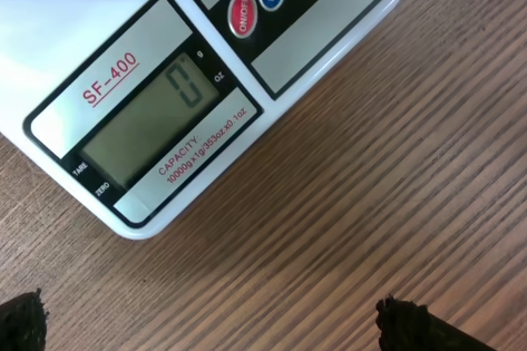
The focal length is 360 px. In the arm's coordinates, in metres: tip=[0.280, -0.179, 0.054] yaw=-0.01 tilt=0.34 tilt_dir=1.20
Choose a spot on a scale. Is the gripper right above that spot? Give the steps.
Scale: at (147, 114)
Spot straight below the gripper: (201, 242)
Error right in the picture: about -0.022 m
Error up in the picture: about 0.055 m
Picture right, in the arm's axes = (cos(yaw), sin(yaw)) = (cos(-0.01), sin(-0.01)) = (1.000, -0.010)
Picture up, in the arm's axes = (-sin(yaw), cos(yaw)) = (0.010, 1.000)
Move = error right * picture right + error up * picture up = -0.022 * (1.000, -0.010) + 0.055 * (0.010, 1.000) = (-0.021, 0.055) m
Target = tip + move = (0.280, -0.179) + (-0.021, 0.055) = (0.259, -0.124) m
Distance to move = sqrt((-0.021)^2 + 0.055^2) = 0.059 m
Lined up (within 0.02 m)? 0.059 >= 0.02, so no
